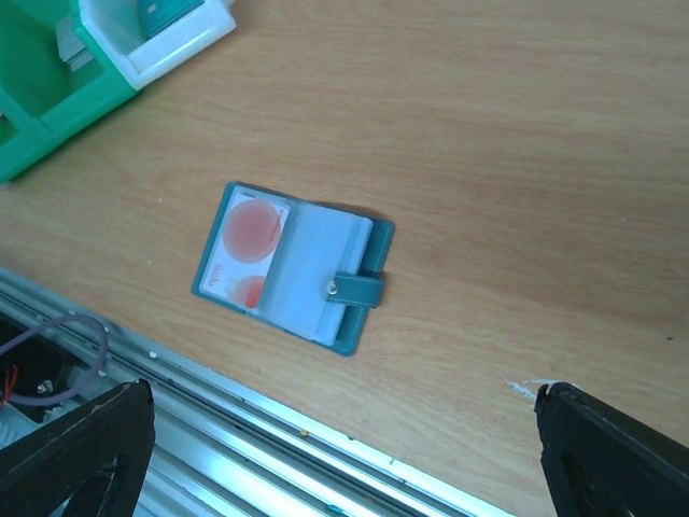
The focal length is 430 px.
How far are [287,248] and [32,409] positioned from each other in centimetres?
31.0

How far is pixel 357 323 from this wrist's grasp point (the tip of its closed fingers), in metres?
0.211

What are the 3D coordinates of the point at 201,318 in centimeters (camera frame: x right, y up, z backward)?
(-12.0, -5.4, -36.5)

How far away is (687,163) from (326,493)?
0.319 metres

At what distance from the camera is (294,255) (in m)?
0.324

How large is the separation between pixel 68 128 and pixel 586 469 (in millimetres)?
506

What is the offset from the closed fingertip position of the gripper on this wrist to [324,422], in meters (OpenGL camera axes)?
(-0.013, -0.089, -0.214)

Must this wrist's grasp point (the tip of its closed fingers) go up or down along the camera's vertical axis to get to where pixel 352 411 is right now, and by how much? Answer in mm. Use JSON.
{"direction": "down", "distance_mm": 78}

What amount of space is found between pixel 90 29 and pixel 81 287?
24.3 cm

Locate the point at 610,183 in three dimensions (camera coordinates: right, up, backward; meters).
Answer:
(0.171, 0.045, -0.266)

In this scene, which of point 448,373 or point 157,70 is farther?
point 157,70

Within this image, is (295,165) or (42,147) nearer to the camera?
(295,165)

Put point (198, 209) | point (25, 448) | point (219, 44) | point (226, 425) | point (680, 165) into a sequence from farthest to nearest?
point (219, 44), point (198, 209), point (226, 425), point (680, 165), point (25, 448)

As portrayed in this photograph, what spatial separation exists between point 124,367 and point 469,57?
399mm

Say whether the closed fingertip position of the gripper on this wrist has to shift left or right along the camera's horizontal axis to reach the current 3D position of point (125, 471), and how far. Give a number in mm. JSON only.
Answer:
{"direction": "left", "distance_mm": 44}

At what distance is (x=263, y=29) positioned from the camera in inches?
15.62

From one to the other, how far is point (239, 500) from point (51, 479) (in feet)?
0.998

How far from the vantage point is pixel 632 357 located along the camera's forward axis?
0.246 meters

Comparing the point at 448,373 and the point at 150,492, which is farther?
the point at 150,492

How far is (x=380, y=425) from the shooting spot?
0.294 metres

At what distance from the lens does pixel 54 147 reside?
45.2cm

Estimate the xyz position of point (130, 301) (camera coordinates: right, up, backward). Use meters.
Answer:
(-0.199, -0.043, -0.398)

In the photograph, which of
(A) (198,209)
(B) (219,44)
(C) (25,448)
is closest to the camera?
(C) (25,448)

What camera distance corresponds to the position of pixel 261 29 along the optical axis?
0.398 metres

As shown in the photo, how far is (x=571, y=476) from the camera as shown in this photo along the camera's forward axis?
0.081 meters

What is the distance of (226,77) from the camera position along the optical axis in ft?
1.324

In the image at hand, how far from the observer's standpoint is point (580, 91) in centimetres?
28.3
